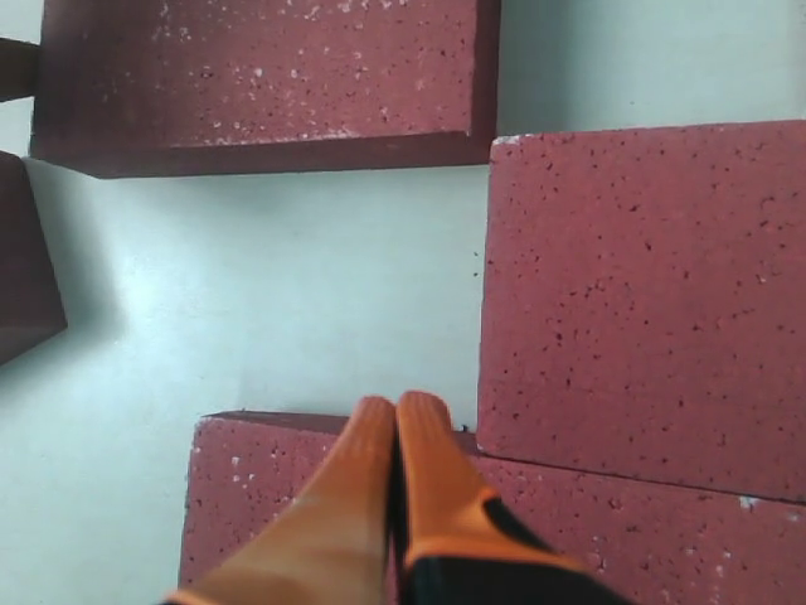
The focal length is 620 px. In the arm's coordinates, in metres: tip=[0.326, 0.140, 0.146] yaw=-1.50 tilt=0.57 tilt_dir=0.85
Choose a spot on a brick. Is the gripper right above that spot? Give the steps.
Brick: at (645, 330)
Going straight down, the gripper lands at: (520, 378)
Offset right in the image ≈ 0.040 m
Offset up in the image ≈ 0.018 m
Image right, in the arm's axes = (cos(yaw), sin(yaw)) = (cos(-1.50), sin(-1.50)) = (0.071, -0.997)
Image up, in the arm's axes = (-sin(yaw), cos(yaw)) = (0.997, 0.071)
Move = offset right × image right + offset up × image up = 0.040 × (0.071, -0.997) + 0.018 × (0.997, 0.071) = (0.021, -0.039) m
Target = tip + move = (0.326, 0.140) + (0.021, -0.039) = (0.347, 0.101) m
Length of the move = √(0.021² + (-0.039)²) = 0.044 m
Lined up (within 0.02 m)? 0.044 ≥ 0.02, so no
